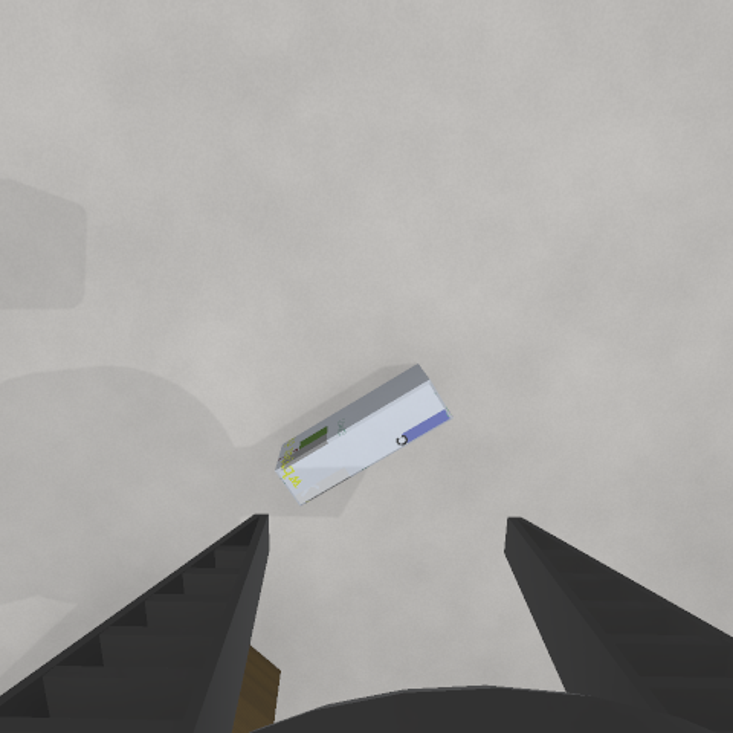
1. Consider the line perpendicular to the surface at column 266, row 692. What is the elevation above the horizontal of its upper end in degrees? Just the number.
0
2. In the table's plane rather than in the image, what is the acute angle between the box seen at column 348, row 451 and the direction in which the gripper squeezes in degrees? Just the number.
32
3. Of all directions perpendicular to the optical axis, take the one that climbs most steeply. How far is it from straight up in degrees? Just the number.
76
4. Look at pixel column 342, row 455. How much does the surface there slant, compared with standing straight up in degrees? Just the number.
90
